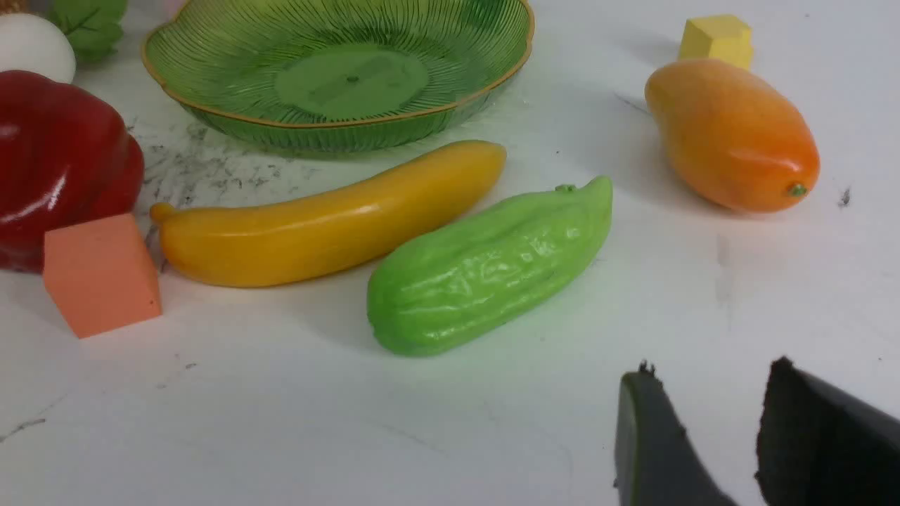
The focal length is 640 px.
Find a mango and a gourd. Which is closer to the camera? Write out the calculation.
Mango: at (730, 133), depth ≈ 30.6 cm
Gourd: at (492, 266), depth ≈ 25.0 cm
Depths: 25.0 < 30.6
Closer: gourd
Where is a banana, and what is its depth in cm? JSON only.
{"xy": [331, 218], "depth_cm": 28.6}
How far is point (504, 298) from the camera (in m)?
0.254
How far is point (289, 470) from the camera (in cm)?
23.0
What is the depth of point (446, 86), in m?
0.434
